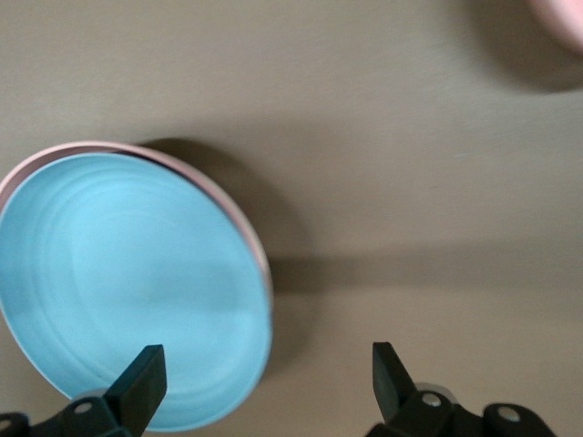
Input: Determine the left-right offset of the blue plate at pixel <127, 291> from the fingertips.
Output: Left by 10.4 cm.
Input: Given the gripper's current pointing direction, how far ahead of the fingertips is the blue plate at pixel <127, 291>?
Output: 8.2 cm.
